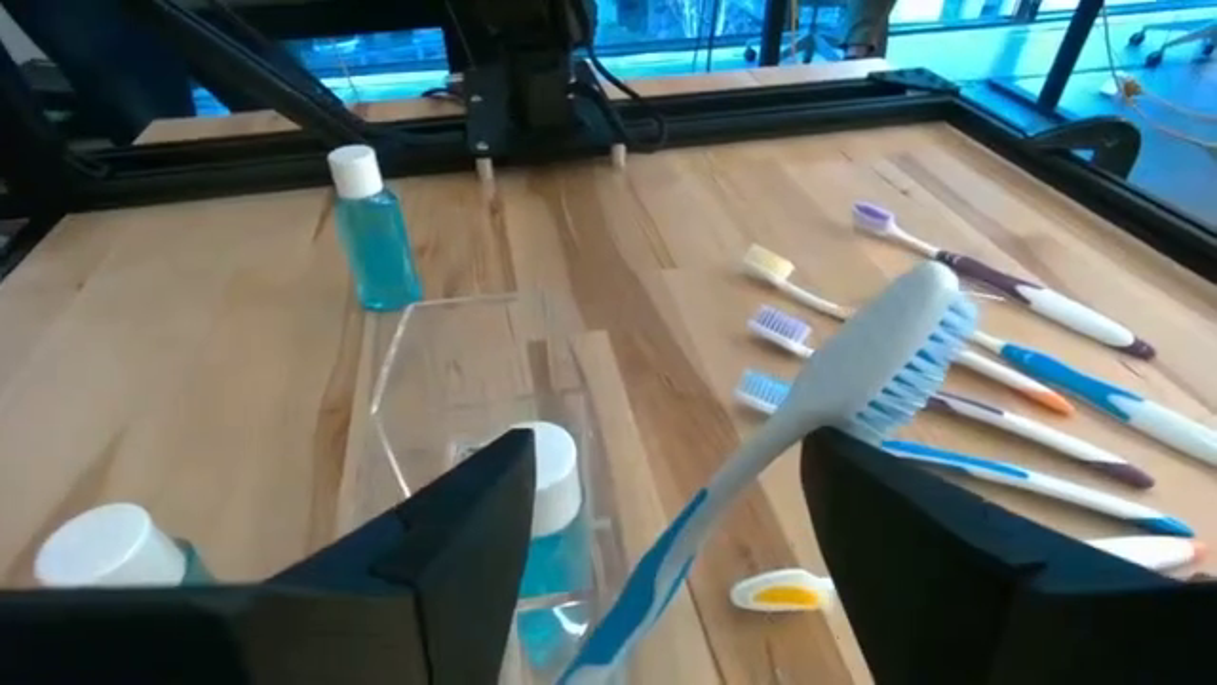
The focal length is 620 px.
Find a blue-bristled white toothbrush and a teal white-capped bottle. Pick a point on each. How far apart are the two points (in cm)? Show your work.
Blue-bristled white toothbrush: pixel (871, 377), depth: about 10.1 cm
Teal white-capped bottle: pixel (369, 219), depth: about 31.9 cm
Difference in the image plane: about 18.5 cm
Depth difference = 31.9 - 10.1 = 21.8 cm
Total distance = sqrt(difference in the image plane^2 + depth difference^2) = sqrt(18.5^2 + 21.8^2) = 28.6 cm
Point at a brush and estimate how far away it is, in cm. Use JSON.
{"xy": [1062, 311], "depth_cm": 33.4}
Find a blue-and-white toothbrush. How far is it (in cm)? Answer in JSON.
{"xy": [1160, 421], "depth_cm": 27.2}
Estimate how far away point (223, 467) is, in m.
0.270
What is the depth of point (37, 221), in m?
0.427
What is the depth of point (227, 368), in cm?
31.9
